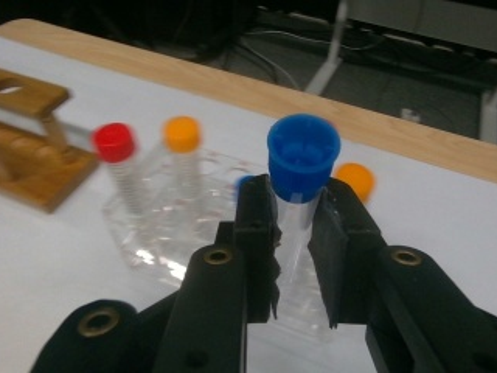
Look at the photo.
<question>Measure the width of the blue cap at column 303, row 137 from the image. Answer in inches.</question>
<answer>0.5</answer>
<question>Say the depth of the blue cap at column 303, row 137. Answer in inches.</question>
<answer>3.0</answer>
